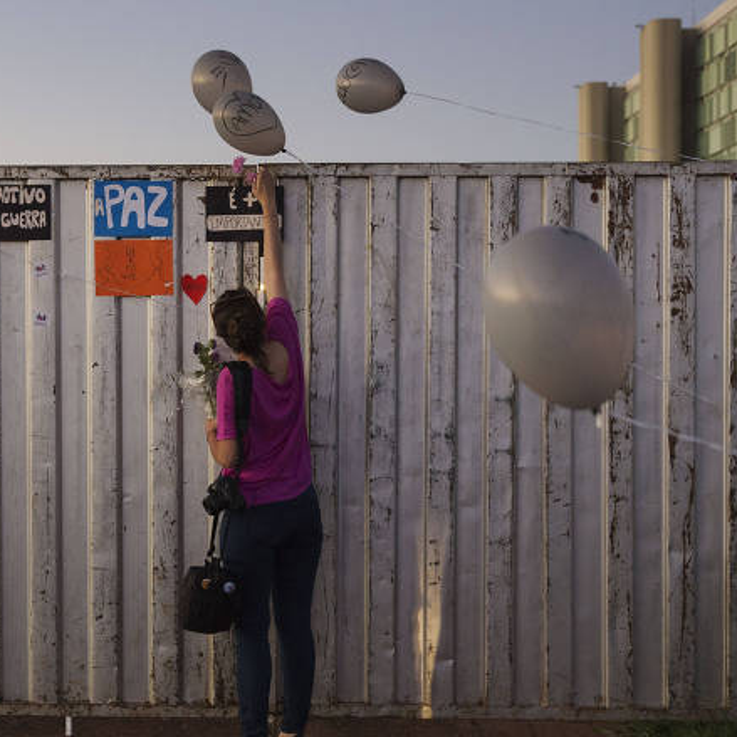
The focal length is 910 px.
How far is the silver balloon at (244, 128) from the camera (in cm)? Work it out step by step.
Endpoints: (212, 123), (282, 123)
True span ~ 29.4 cm
Span in the image = 282 - 212 = 70 px
Depth = focal length * true span / span in the image = 910 * 29.4 / 70 = 382.2 cm
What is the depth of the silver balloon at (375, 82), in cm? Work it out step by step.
Endpoints: (335, 85), (405, 86)
True span ~ 35.3 cm
Span in the image = sqrt((405 - 335)**2 + (86 - 85)**2) = 70 px
Depth = focal length * true span / span in the image = 910 * 35.3 / 70 = 458.9 cm
